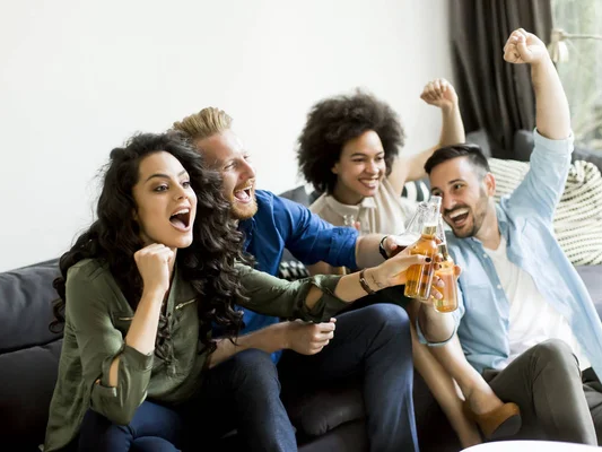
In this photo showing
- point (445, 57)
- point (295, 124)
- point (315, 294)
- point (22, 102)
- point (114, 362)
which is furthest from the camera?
point (445, 57)

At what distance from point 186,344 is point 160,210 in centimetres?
35

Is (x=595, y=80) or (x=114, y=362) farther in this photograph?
(x=595, y=80)

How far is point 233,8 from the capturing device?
11.0 ft

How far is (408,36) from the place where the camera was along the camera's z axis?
4.21 meters

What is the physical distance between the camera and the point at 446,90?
303 centimetres

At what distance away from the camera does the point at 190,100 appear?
127 inches

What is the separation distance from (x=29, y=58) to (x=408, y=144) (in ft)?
6.70

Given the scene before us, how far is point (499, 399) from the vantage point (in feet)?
7.72

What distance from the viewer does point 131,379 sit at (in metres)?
1.88

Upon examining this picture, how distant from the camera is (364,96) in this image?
119 inches

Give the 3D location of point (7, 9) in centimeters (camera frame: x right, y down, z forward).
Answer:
(-87, -64, 264)

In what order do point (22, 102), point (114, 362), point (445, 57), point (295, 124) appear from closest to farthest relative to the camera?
1. point (114, 362)
2. point (22, 102)
3. point (295, 124)
4. point (445, 57)

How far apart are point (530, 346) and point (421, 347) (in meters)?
0.35

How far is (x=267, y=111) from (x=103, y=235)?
160 centimetres

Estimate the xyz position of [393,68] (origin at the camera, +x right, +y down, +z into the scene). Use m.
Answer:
(0.43, -0.74, 4.15)

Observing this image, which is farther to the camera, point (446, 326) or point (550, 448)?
point (446, 326)

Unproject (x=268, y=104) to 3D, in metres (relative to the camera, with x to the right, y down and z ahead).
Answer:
(-0.13, -0.49, 3.56)

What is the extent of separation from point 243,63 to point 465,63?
57.2 inches

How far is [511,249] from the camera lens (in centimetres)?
259

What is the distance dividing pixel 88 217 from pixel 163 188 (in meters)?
0.96

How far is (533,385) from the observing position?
2.27 metres

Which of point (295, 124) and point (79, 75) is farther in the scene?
point (295, 124)
